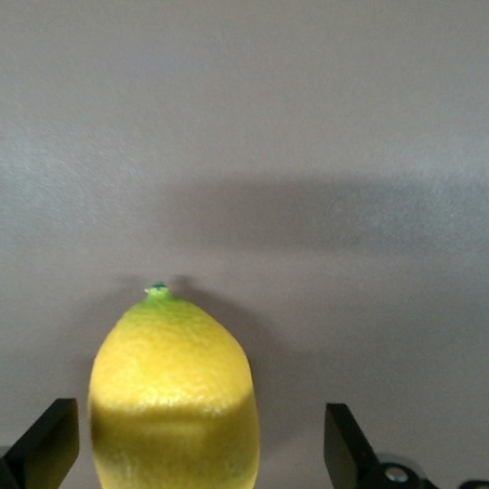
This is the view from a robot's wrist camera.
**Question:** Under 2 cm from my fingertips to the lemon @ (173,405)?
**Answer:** No

